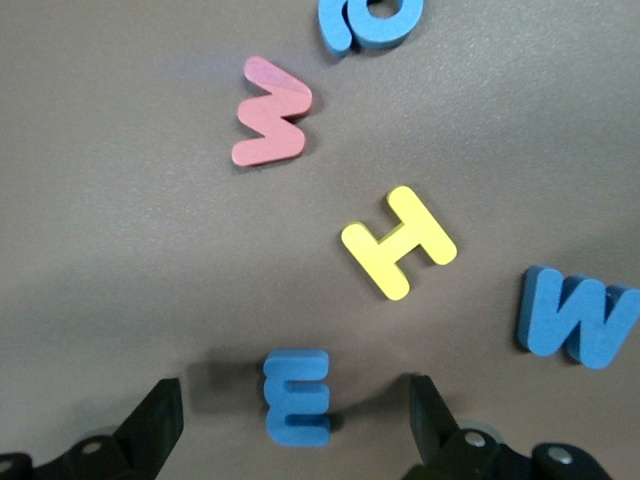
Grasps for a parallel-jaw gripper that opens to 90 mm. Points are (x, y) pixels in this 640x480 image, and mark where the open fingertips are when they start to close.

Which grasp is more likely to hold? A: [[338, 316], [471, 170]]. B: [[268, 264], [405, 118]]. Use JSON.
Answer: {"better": "A", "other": "misses"}

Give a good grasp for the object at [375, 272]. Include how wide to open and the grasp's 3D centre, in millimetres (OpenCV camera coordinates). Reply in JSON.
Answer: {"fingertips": [[339, 285], [456, 195]], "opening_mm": 52, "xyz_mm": [26, 0, 137]}

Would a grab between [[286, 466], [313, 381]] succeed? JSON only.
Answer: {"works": false, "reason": "finger_hits_object"}

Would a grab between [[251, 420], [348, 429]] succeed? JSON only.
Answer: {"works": true}

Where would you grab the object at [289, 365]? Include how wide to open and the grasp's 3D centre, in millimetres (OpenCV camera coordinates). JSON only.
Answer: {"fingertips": [[238, 393], [357, 395]], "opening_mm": 46, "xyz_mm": [-9, 59, 148]}

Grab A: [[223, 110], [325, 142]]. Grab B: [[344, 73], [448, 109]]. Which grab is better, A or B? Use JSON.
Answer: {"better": "A", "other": "misses"}

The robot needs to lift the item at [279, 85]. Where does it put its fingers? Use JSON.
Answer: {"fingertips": [[189, 87], [357, 157]]}

